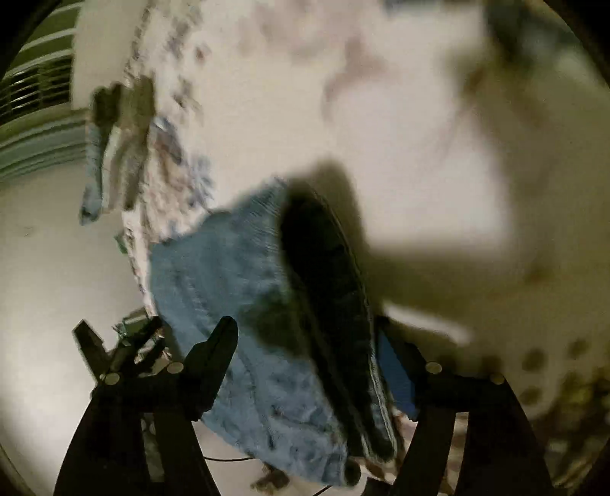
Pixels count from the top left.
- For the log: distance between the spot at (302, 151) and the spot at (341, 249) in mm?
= 57
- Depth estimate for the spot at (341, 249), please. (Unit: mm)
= 110
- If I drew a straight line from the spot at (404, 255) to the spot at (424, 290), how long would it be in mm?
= 18
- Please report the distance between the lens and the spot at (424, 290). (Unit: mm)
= 92
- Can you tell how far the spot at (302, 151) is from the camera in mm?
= 119
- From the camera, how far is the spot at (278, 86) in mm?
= 119
